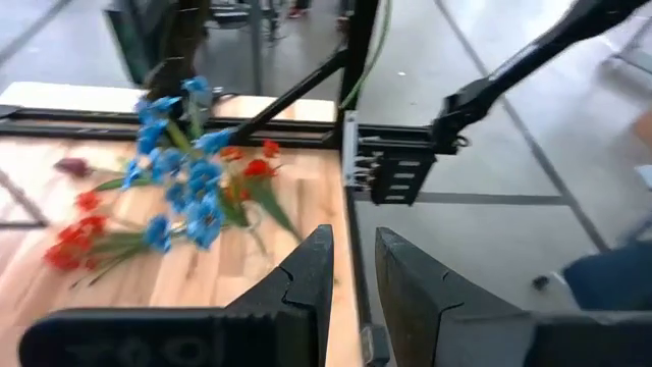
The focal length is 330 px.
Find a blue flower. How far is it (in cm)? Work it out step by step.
Pixel: (157, 232)
Opposite edges: (157, 215), (157, 250)
Size in pixels = 250 − 215 = 35 px
True size ≈ 3.1 cm
Distance from the camera = focal length × true size / size in pixels = 330 × 3.1 / 35 = 29.2 cm
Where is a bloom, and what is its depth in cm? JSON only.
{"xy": [87, 202], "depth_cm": 56.7}
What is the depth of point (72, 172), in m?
0.614
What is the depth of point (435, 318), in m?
0.062
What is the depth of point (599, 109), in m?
2.695
